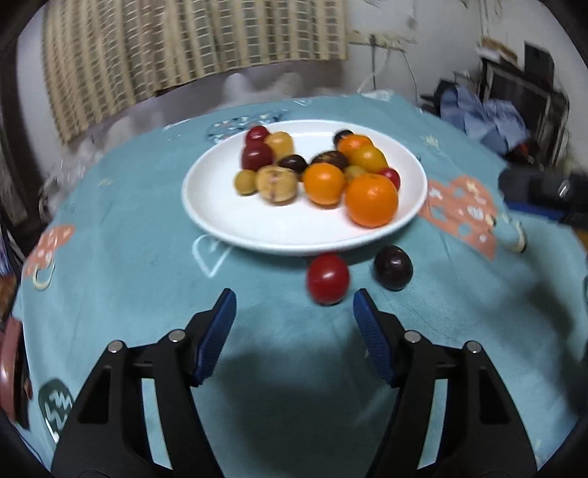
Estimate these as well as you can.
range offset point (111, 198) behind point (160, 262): 4 in
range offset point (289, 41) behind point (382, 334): 22 in
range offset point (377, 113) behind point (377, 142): 5 in
